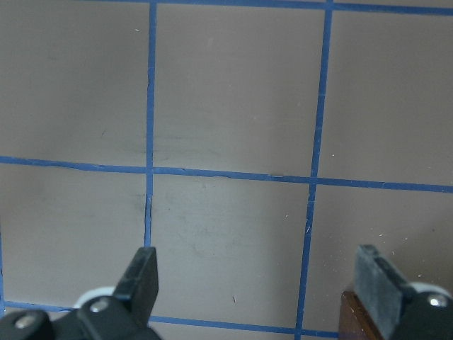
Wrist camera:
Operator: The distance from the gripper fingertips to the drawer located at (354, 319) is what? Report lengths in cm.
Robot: 35.1 centimetres.
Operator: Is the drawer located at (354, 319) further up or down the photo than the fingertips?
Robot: Down.
